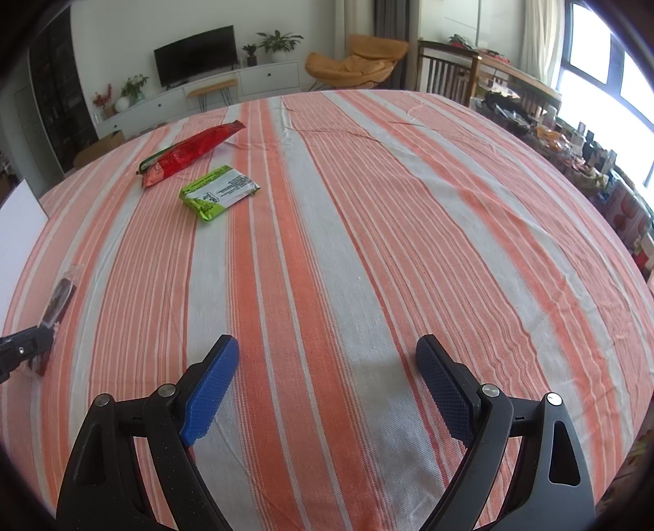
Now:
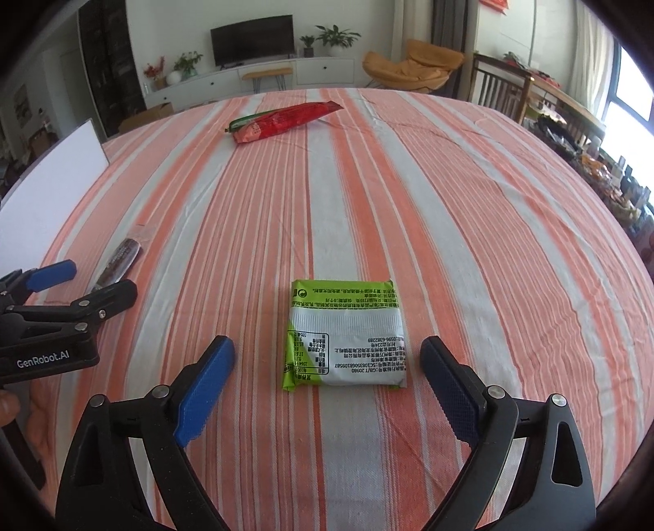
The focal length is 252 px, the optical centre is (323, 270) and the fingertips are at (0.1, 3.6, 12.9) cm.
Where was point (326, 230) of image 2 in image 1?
[203, 284]
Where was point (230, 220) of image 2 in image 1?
[126, 282]
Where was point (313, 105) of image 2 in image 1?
[214, 130]
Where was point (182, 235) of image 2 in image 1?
[92, 302]
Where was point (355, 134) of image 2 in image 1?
[258, 153]
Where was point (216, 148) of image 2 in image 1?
[128, 194]
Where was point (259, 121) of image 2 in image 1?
[161, 160]
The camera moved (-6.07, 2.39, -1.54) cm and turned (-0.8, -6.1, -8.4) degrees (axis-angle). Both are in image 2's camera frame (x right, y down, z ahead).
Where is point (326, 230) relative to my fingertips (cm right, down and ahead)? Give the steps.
In image 1: (203, 284)
Lens distortion: too large to triangulate
Estimated depth ~ 16.4 cm
Right of the camera = (x - centre x) * depth / focal length = (326 - 323) * 16.4 / 252 = 0.2 cm
Down from the camera = (y - centre y) * depth / focal length = (230 - 270) * 16.4 / 252 = -2.6 cm
Offset = (right, down, depth) - fingertips = (0.2, -2.6, 16.4) - (0.1, 3.6, 12.9) = (0.1, -6.2, 3.5) cm
Between the fingers? no
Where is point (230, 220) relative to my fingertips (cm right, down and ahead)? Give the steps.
In image 1: (126, 282)
Lens distortion: too large to triangulate
Estimated depth ~ 17.5 cm
Right of the camera ~ -6.9 cm
Down from the camera ~ -3.7 cm
Offset = (right, down, depth) - fingertips = (-6.9, -3.7, 17.5) - (0.1, 3.6, 12.9) = (-7.0, -7.3, 4.6) cm
Between the fingers? no
